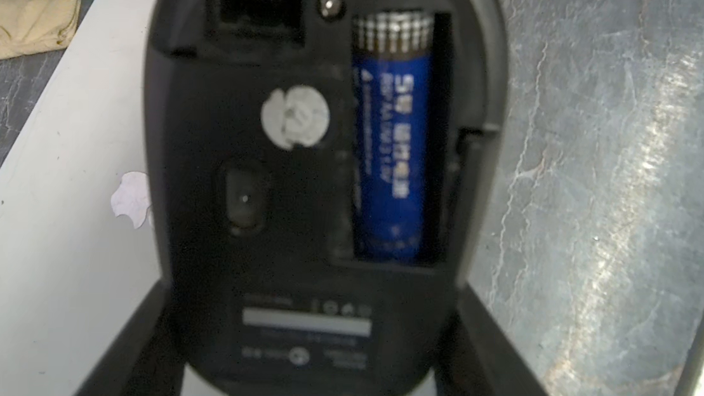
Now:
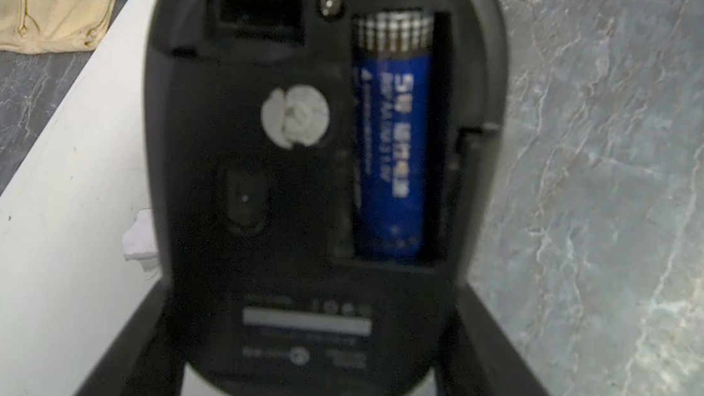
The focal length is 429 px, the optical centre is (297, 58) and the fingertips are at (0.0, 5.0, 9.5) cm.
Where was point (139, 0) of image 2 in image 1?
[105, 0]
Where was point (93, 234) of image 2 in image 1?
[85, 203]
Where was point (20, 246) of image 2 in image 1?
[16, 224]
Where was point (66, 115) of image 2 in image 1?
[47, 106]
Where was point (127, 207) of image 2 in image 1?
[113, 172]
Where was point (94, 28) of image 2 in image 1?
[64, 29]
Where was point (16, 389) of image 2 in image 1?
[27, 344]
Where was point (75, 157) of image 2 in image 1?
[60, 140]
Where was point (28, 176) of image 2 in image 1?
[16, 163]
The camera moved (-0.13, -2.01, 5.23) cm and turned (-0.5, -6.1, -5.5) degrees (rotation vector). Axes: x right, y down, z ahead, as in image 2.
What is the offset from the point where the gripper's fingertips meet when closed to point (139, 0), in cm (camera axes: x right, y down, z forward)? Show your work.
Same point in image 1: (105, 0)
Lens distortion: small
Corrected for the turn = (105, 0) rotated by (0.5, 6.1, 5.5) degrees = (163, -17)
Shift in x = 163 - 139 = 24 px
Pixels from centre = 163 - 297 = -134 px
Depth = (focal length · move right - pixels from centre · move ahead) / shift = (429 · (-0.13) - (-134) · 5.23) / 24 = (-55.77 - (-700.82)) / 24 = 645.05 / 24 = 26.9 cm
Right of the camera ≈ -9.9 cm
Down from the camera ≈ -3.4 cm
Offset = (right, down, depth) - fingertips = (-9.9, -3.4, 26.9) - (0.0, 5.0, 9.5) = (-9.9, -8.4, 17.4) cm
Is that point where the fingertips would close? no
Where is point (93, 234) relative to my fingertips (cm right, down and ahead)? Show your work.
Same point in image 1: (85, 203)
Lens distortion: small
Corrected for the turn = (85, 203) rotated by (0.5, 6.1, 5.5) degrees = (128, 174)
Shift in y = 174 - 234 = -60 px
Pixels from centre = 174 - 58 = 116 px
Depth = (focal length · move down - pixels from centre · move ahead) / shift = (429 · (-2.01) - 116 · 5.23) / (-60) = (-862.29 - 606.68) / (-60) = -1468.97 / (-60) = 24.5 cm
Right of the camera ≈ -11.7 cm
Down from the camera ≈ 9.4 cm
Offset = (right, down, depth) - fingertips = (-11.7, 9.4, 24.5) - (0.0, 5.0, 9.5) = (-11.7, 4.4, 15.0) cm
Is that point where the fingertips would close? no
